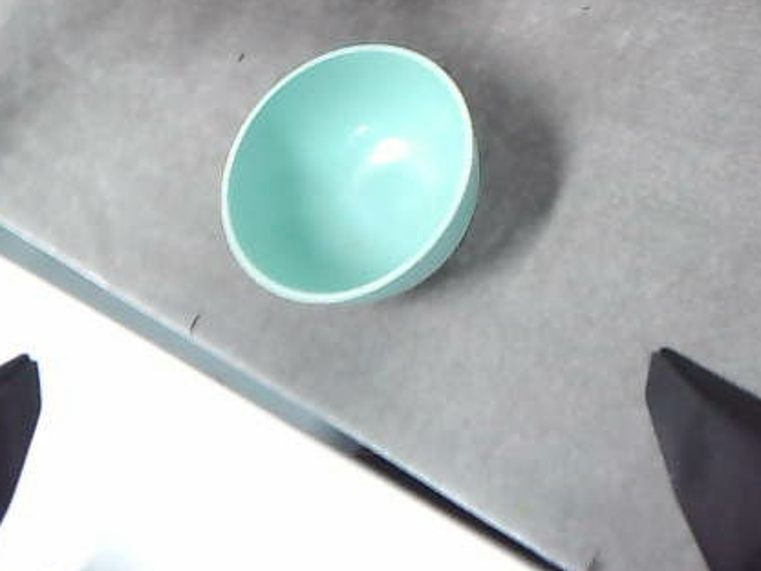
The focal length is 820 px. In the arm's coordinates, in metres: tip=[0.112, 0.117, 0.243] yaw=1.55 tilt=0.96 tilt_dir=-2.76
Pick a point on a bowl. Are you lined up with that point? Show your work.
Bowl: at (346, 172)
Where the gripper would land if lowered vertically: (647, 520)
Error right in the picture ≈ -0.113 m
Error up in the picture ≈ 0.163 m
Picture right, in the arm's axes = (cos(yaw), sin(yaw)) = (cos(1.55), sin(1.55)) = (0.021, 1.000)
Picture up, in the arm's axes = (-sin(yaw), cos(yaw)) = (-1.000, 0.021)
Move = error right × picture right + error up × picture up = -0.113 × (0.021, 1.000) + 0.163 × (-1.000, 0.021) = (-0.165, -0.110) m
Target = tip + move = (0.112, 0.117) + (-0.165, -0.110) = (-0.053, 0.007) m
Distance to move = √((-0.165)² + (-0.110)²) = 0.198 m
Lined up (within 0.02 m)? 0.198 ≥ 0.02, so no
